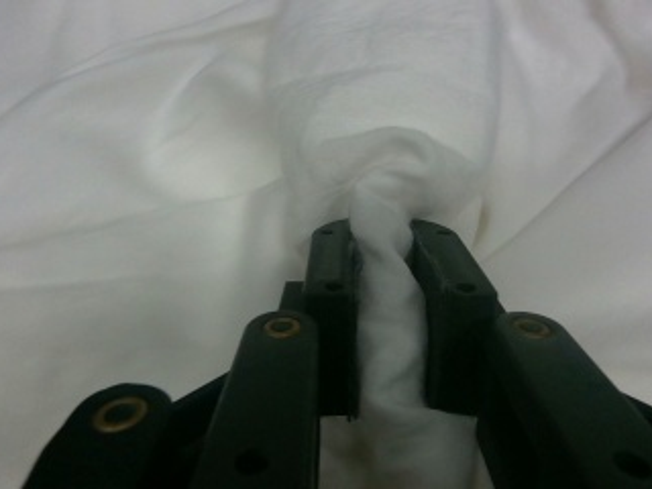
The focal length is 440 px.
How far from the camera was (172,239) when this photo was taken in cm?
16.7

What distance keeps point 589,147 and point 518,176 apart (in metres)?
0.029

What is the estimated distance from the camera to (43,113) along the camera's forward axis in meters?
0.205

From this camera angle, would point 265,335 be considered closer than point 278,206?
Yes

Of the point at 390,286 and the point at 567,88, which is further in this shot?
the point at 567,88

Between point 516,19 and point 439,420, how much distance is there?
172 mm

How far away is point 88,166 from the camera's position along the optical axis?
19.1cm

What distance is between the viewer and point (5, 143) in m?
0.203

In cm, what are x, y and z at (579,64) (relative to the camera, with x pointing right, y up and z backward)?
(10.0, 7.1, -17.0)

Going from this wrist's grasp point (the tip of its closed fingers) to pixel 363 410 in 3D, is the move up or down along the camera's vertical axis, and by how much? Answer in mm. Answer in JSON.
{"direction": "down", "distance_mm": 25}

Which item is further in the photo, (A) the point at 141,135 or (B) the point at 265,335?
(A) the point at 141,135

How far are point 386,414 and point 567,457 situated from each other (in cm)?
3.8

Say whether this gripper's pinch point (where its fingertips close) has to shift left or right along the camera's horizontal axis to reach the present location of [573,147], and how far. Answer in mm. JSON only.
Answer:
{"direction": "right", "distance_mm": 76}

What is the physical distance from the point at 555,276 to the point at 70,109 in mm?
213

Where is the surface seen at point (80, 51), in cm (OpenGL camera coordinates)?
(-12.6, 9.9, -23.0)

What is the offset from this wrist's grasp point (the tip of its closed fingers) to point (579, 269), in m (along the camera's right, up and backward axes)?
(0.068, -0.001, -0.026)

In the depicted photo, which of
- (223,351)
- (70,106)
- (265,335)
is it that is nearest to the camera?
(265,335)

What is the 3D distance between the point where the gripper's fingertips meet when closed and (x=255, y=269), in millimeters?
56

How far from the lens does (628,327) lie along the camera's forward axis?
12.8 centimetres

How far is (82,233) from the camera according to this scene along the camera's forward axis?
7.02 inches

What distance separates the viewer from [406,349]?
0.278ft

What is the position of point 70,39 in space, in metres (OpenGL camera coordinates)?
(-0.135, 0.108, -0.236)

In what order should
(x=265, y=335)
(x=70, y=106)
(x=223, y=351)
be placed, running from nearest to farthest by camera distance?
(x=265, y=335), (x=223, y=351), (x=70, y=106)

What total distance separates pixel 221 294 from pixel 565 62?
6.28 inches

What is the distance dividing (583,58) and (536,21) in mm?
26

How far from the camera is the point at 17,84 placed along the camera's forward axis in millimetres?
229

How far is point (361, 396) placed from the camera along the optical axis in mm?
85
